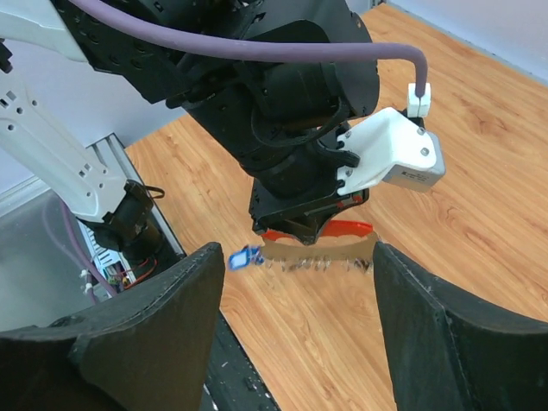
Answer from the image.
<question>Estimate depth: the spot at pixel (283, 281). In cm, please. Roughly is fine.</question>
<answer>I'd estimate 55 centimeters.</answer>
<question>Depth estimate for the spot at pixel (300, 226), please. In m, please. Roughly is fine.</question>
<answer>It's 0.35 meters away.</answer>
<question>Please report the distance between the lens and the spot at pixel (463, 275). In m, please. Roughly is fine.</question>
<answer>The depth is 0.50 meters.</answer>
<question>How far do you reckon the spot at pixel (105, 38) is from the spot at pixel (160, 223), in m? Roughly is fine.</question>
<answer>My estimate is 0.48 meters.</answer>
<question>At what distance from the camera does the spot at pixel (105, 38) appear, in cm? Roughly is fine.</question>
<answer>19 centimeters.</answer>
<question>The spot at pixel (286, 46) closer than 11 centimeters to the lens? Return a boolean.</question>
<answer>false</answer>
